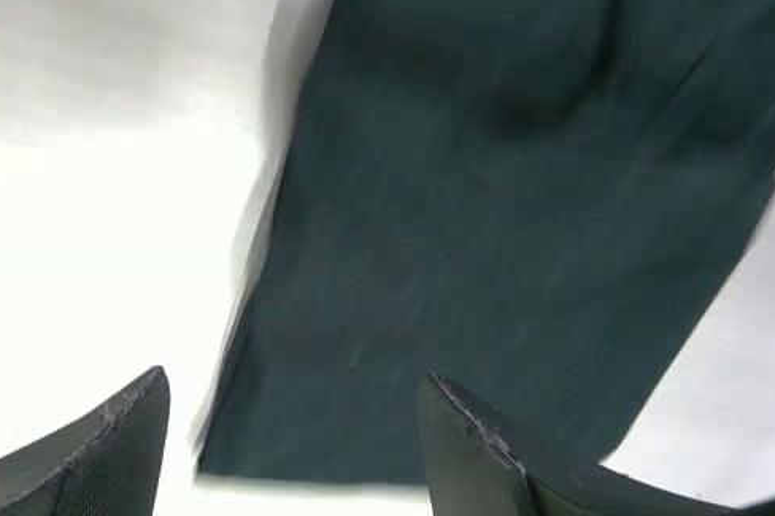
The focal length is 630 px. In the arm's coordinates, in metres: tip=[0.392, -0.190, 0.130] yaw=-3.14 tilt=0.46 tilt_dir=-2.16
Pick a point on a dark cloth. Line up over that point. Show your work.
Dark cloth: at (553, 110)
Spot straight below the gripper: (222, 214)
Gap right in the image ~ 0.138 m
Gap up in the image ~ 0.036 m
Image right, in the arm's axes = (cos(yaw), sin(yaw)) = (cos(-3.14), sin(-3.14)) = (-1.000, -0.002)
Image up, in the arm's axes = (-sin(yaw), cos(yaw)) = (0.002, -1.000)
Move = gap right * image right + gap up * image up = 0.138 * (-1.000, -0.002) + 0.036 * (0.002, -1.000) = (-0.138, -0.036) m
New position = tip + move = (0.392, -0.190) + (-0.138, -0.036) = (0.254, -0.226) m
Distance to move = sqrt((-0.138)**2 + (-0.036)**2) = 0.143 m
Lined up before the move (within 0.02 m)? 0.143 >= 0.02, so no
